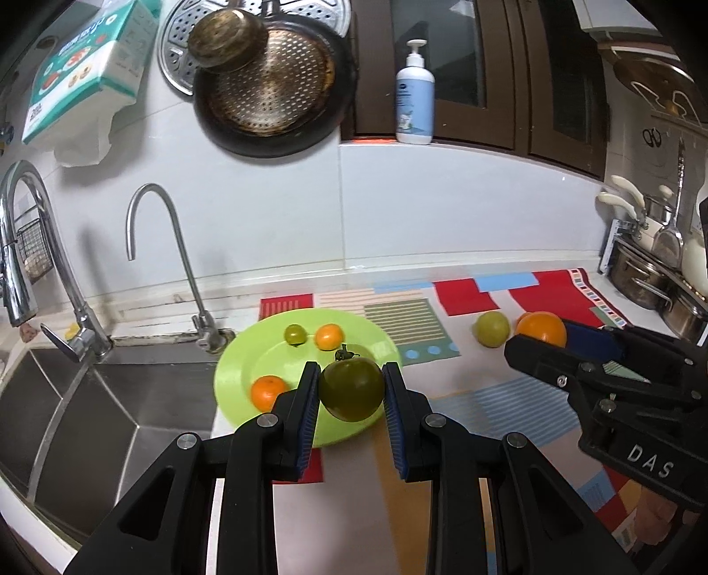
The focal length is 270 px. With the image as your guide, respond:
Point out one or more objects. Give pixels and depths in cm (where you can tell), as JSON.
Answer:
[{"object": "dark green round fruit", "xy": [352, 392], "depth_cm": 10.3}, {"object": "lime-green plate", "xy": [239, 358], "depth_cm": 32.0}, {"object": "small green fruit", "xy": [295, 334], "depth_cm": 34.6}, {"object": "steel sink", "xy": [111, 398]}]

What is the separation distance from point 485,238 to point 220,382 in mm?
495

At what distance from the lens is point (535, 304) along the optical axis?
41.7 cm

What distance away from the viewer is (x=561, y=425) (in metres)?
0.218

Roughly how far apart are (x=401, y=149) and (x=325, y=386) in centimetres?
37.5

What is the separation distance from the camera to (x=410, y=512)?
17.4cm

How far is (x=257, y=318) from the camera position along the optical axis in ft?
1.383

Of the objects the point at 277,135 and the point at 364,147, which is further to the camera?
the point at 364,147

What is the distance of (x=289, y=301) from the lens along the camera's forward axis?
431 millimetres

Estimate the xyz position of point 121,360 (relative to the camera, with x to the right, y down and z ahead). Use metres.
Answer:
(-0.413, 0.108, 0.350)

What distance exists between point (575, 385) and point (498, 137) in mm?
536

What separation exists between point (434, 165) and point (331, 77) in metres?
0.209

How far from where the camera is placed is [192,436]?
6.6cm

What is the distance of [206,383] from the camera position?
0.330 m

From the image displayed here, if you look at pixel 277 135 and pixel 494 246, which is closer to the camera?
pixel 277 135

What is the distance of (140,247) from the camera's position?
0.372 m

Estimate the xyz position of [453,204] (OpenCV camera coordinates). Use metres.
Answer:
(0.174, -0.164, 0.419)

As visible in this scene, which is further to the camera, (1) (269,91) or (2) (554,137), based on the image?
(2) (554,137)
